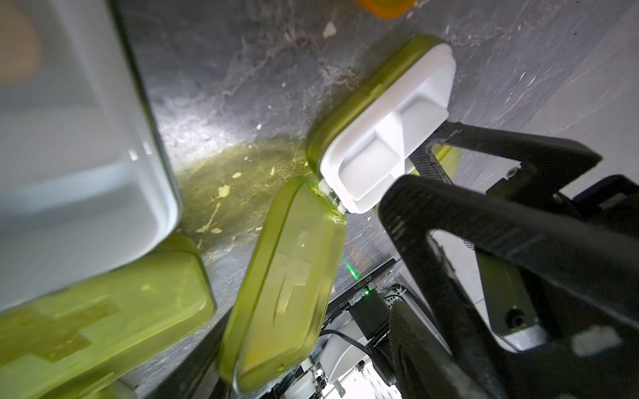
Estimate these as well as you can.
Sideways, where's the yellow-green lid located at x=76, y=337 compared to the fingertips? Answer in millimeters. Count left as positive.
87
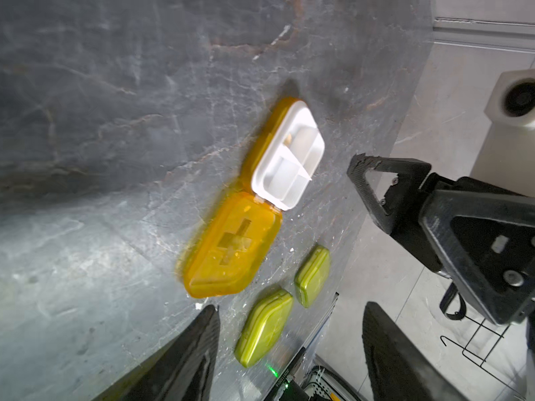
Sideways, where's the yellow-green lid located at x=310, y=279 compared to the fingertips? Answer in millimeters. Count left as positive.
-27
